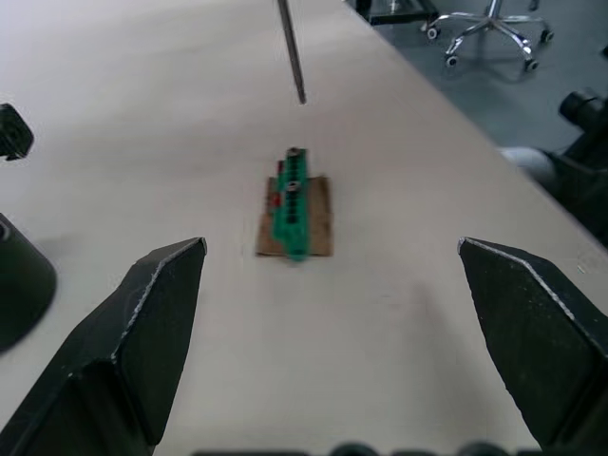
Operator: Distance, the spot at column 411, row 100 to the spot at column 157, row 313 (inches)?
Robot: Straight line: 6.8 in.
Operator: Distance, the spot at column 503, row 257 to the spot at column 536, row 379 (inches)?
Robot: Straight line: 1.0 in.
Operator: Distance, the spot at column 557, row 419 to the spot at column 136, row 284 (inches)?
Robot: Straight line: 3.1 in.
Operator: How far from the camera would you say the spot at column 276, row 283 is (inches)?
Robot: Roughly 5.1 in.
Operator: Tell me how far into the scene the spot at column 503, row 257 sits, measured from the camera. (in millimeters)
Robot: It's 79 mm away.
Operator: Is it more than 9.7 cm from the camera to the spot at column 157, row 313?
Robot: No
